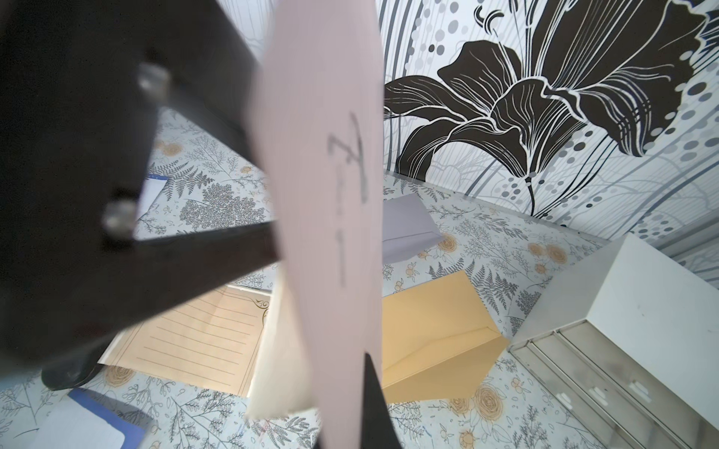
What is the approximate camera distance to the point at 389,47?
1.379 feet

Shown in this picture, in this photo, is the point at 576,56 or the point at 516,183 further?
the point at 516,183

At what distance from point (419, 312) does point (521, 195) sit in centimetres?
33.6

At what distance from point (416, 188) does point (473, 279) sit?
0.684 ft

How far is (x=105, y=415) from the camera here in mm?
300

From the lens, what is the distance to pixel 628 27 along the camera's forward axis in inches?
12.36

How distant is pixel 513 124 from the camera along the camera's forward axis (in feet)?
1.45

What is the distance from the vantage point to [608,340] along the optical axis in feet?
0.86

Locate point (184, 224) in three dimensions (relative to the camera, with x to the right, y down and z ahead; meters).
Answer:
(-0.313, 0.000, 0.460)

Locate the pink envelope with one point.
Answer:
[323, 155]

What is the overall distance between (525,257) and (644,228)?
248mm

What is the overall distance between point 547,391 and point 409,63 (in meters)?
0.52

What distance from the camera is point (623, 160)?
0.42 metres

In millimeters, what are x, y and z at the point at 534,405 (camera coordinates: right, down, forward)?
(248, 235, 350)

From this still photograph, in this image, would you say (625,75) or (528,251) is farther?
(528,251)

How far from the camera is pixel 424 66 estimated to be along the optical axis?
42.2cm

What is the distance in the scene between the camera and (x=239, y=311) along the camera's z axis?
0.39 m

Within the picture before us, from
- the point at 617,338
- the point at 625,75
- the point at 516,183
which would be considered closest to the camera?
the point at 617,338
